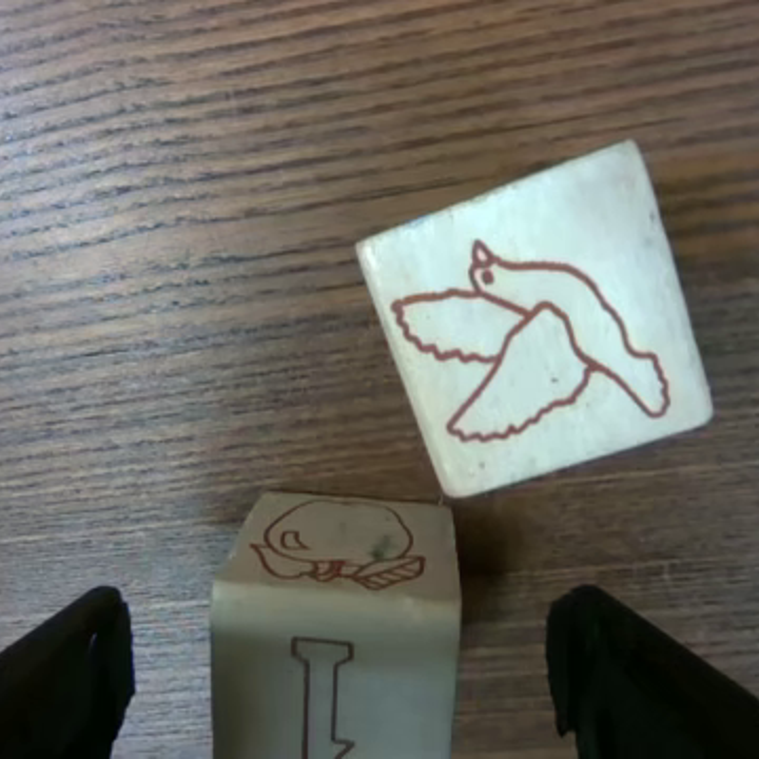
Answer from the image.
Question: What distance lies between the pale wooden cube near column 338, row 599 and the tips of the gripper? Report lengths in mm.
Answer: 16

